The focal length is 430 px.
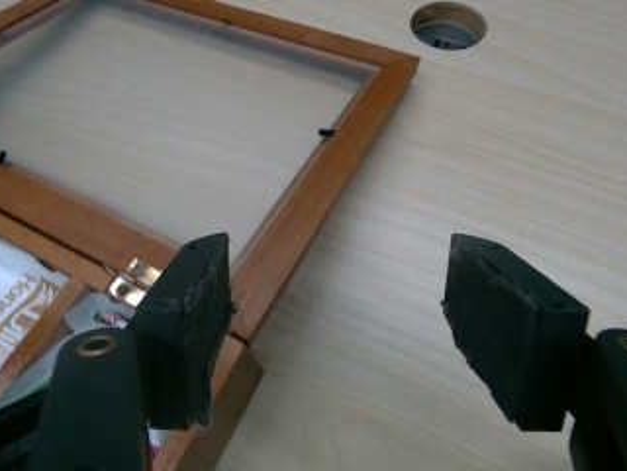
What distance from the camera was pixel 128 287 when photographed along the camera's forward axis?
0.150 metres

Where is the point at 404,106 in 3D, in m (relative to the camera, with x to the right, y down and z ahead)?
(0.054, -0.076, 0.253)

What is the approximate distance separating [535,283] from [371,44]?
21.7 centimetres

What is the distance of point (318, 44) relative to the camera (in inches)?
10.10

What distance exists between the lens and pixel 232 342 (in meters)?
0.140

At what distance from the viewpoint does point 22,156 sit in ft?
0.806

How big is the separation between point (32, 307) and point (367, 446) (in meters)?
0.144

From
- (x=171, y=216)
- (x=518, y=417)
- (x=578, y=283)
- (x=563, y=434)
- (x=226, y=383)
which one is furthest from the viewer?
(x=171, y=216)

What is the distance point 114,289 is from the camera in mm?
150

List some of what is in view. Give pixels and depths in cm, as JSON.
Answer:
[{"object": "outer side rail", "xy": [318, 191], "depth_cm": 18.4}]

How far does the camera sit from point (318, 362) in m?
0.187

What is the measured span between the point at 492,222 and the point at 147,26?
263 millimetres

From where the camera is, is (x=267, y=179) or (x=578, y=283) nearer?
(x=578, y=283)

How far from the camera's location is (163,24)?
29.6 centimetres

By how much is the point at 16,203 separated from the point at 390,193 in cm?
17.3

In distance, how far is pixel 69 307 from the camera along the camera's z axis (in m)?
0.148

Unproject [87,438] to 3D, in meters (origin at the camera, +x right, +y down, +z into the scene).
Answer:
(-0.027, 0.024, 0.049)

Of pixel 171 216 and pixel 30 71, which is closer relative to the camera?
pixel 171 216
